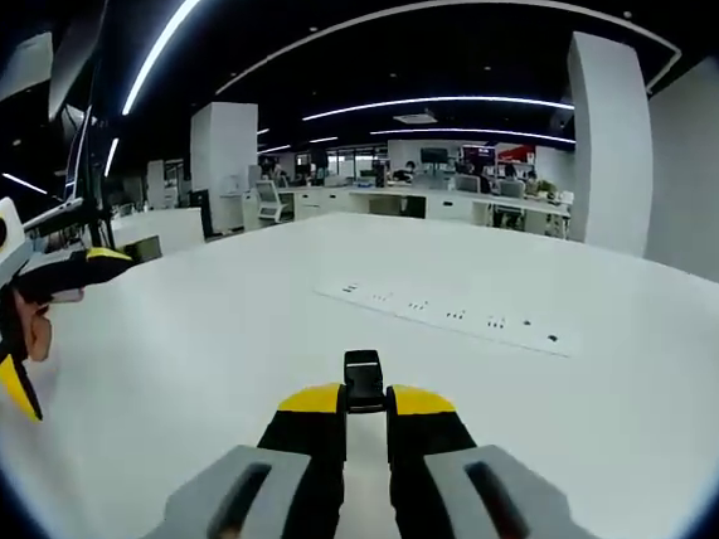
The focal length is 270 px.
Seen from the camera, the white table located at [217, 336] lies at a depth of 0.23 meters.
The distance of the spot at pixel [503, 95] from the spot at pixel [582, 179] is about 2.62 meters.
Taking depth into account, the white table located at [217, 336] and the spot at pixel [563, 452] are 0.29 meters apart.
Judging by eye, the spot at pixel [409, 374] is 0.18 meters from the camera.
In this image, the spot at pixel [503, 95] is behind the spot at pixel [582, 179] by roughly 1.57 meters.
distance from the spot at pixel [222, 121] to the spot at pixel [409, 374] is roughly 4.95 meters
